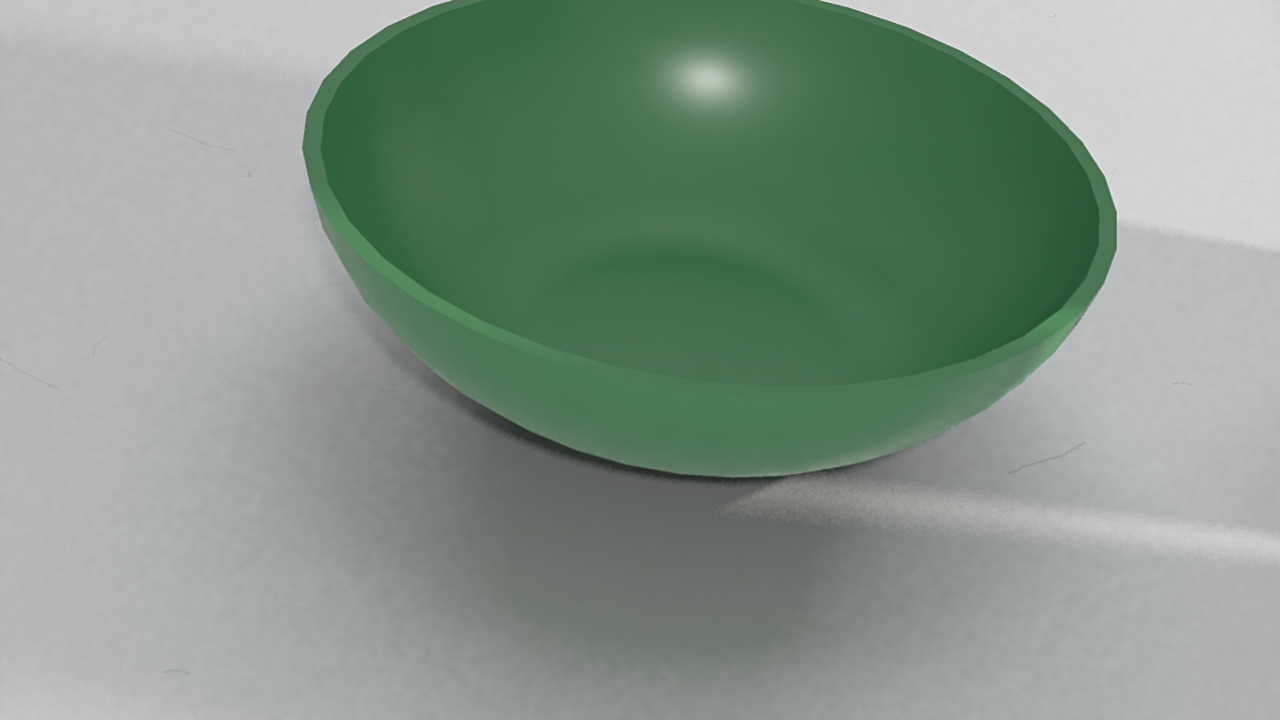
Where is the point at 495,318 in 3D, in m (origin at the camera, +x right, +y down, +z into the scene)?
(-0.025, -0.007, 0.495)

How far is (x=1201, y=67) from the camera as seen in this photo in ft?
2.015

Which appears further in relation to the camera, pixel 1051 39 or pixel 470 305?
pixel 1051 39

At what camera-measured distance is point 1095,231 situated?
475 mm

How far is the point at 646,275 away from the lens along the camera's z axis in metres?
0.512

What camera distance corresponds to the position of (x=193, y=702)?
411 mm

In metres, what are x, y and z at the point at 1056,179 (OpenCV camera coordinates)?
(0.073, -0.032, 0.498)

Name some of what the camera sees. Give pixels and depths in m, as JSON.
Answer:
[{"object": "bowl", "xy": [707, 223], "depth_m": 0.528}]

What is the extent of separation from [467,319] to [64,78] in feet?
0.526

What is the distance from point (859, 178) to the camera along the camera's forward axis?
527 millimetres

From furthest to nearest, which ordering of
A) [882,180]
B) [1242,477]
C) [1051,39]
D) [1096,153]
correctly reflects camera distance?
1. [1051,39]
2. [1096,153]
3. [882,180]
4. [1242,477]

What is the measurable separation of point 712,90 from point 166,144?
104 millimetres

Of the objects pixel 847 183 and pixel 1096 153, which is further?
pixel 1096 153

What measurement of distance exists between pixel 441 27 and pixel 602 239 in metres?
0.048

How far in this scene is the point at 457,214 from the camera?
50.8 centimetres

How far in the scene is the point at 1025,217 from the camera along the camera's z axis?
50.2cm

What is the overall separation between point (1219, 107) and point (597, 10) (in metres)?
0.148

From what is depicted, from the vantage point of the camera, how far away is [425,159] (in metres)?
0.507
